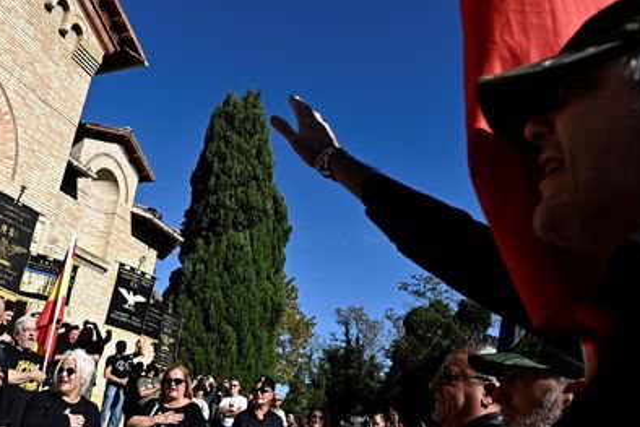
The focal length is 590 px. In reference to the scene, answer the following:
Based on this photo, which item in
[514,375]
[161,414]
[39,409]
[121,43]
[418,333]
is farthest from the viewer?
[418,333]

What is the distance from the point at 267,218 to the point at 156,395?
1791 cm

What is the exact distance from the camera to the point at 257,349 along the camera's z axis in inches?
943

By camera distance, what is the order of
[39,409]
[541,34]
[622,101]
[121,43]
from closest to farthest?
[622,101]
[541,34]
[39,409]
[121,43]

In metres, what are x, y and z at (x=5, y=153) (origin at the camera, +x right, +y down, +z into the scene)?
(-6.02, -1.15, 10.82)

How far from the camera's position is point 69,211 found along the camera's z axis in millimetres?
13551

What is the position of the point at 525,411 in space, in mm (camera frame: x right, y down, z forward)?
(842, 819, 2514)

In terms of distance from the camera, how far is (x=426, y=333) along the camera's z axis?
38.0 metres

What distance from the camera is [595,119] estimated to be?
0.86 meters

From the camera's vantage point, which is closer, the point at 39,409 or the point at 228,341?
the point at 39,409

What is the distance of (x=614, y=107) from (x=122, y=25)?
1487 centimetres

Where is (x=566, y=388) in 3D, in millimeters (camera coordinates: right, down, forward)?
(1047, 752, 2620)

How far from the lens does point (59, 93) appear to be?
1236 centimetres

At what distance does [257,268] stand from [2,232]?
49.7 feet

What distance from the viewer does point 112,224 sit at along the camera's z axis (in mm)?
16959

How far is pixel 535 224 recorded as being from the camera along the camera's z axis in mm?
937

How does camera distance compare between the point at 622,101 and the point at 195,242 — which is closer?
the point at 622,101

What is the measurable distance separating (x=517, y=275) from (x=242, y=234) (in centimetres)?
2412

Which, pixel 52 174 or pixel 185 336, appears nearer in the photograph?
pixel 52 174

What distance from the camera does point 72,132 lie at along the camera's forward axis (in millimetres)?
12674

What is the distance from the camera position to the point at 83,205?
15383 millimetres

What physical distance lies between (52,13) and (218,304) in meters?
13.7

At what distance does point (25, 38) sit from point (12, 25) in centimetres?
35
